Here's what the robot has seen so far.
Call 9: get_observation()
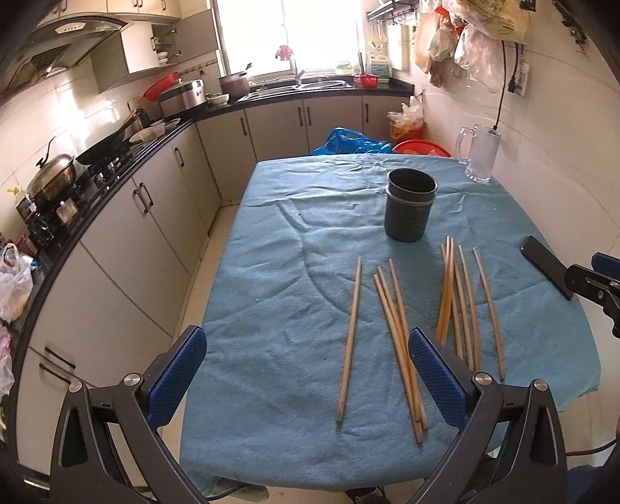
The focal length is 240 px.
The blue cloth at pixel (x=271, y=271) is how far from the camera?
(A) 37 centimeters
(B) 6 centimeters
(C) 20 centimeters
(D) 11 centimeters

A

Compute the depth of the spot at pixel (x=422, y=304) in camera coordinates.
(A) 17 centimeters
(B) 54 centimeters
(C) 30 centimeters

C

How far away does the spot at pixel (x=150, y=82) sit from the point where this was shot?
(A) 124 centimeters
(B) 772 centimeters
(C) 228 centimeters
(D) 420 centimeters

A

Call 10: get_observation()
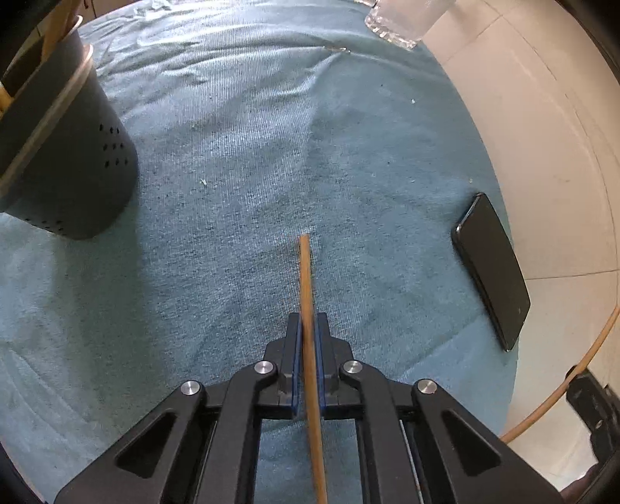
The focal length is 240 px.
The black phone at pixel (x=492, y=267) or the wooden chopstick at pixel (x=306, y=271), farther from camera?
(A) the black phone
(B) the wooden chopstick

A

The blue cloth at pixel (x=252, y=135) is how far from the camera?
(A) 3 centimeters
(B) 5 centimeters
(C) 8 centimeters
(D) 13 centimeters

D

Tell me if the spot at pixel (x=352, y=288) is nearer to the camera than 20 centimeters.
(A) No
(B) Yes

B

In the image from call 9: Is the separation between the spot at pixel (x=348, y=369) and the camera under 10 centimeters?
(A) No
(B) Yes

A

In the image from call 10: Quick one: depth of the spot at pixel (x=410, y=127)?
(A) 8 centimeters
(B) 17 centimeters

B

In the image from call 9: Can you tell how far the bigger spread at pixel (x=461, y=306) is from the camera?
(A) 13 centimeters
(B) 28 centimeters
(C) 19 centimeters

B

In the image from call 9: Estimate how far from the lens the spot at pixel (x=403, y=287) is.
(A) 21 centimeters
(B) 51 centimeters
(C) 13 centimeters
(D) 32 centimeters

D

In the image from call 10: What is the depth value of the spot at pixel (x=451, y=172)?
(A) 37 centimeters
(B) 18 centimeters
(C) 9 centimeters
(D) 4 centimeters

B

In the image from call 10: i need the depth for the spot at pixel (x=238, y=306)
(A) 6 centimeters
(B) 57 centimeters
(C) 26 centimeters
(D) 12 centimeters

D

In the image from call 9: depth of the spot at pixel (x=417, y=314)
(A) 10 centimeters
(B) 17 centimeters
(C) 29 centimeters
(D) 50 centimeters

C

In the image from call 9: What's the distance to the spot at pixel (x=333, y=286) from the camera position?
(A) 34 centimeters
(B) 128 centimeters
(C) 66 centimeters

A

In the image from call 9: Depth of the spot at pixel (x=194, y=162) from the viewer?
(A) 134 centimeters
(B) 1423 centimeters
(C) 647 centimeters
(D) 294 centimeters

A

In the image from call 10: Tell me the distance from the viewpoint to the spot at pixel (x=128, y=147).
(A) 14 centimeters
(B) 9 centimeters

B

